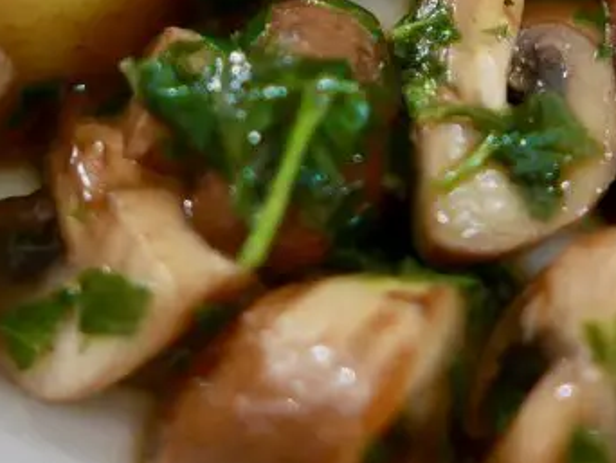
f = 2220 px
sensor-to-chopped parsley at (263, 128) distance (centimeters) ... 17.0
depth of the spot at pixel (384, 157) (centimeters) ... 17.3
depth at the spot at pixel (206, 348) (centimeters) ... 16.5
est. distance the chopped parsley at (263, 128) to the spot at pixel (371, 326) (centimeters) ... 1.9
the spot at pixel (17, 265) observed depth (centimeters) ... 17.3
